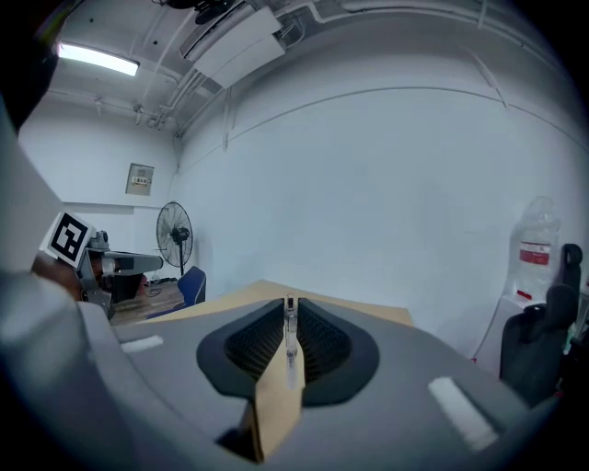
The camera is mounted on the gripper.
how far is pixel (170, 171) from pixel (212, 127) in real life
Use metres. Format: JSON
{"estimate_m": 1.319}
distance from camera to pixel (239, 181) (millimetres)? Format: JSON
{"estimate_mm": 1164}
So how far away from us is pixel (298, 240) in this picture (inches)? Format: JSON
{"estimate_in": 35.0}
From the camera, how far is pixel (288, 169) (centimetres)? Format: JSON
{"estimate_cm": 92.1}
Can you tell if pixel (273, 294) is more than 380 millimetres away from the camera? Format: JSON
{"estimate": true}
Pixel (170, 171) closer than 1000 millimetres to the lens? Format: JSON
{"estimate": false}
